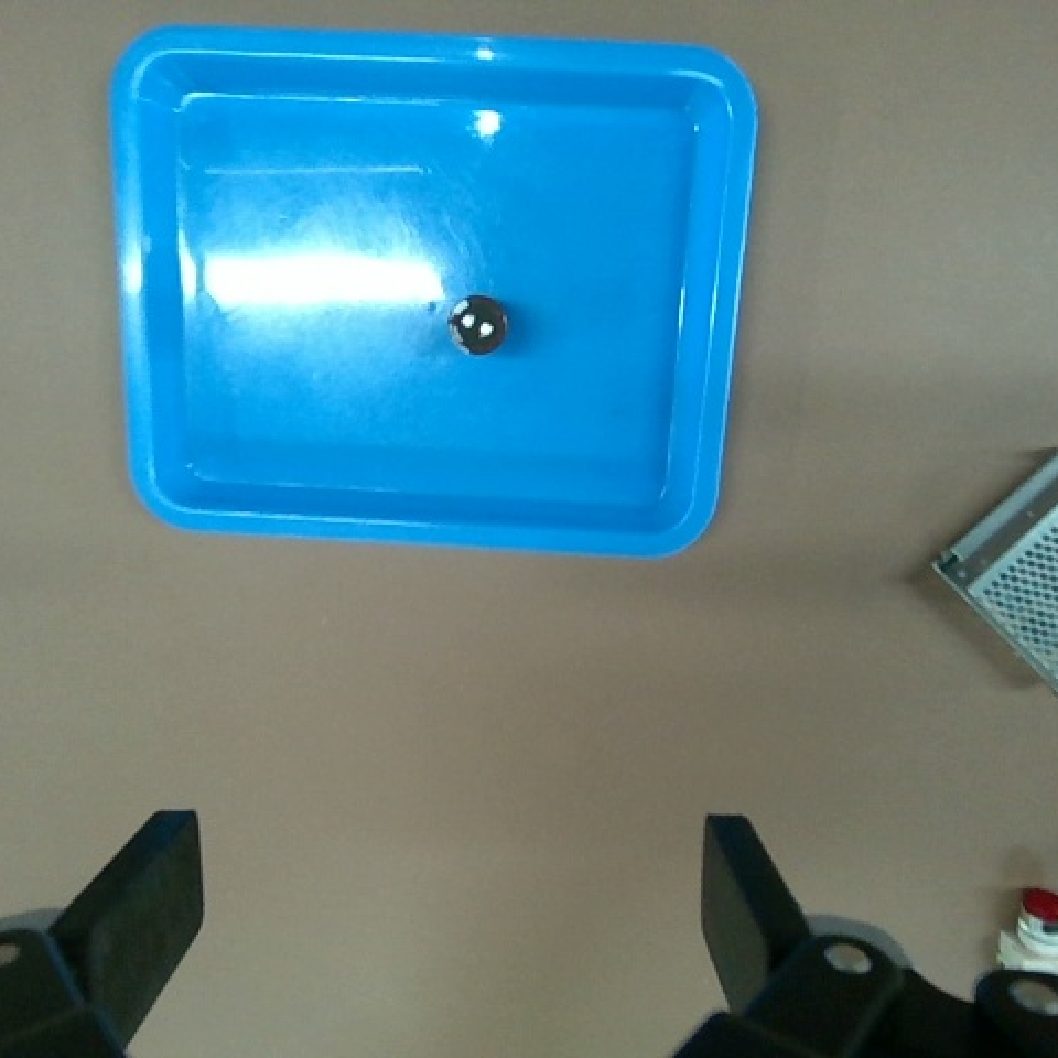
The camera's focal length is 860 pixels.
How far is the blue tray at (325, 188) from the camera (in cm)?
46.1
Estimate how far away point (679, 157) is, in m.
0.46
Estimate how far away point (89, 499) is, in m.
0.52
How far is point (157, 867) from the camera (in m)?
0.13
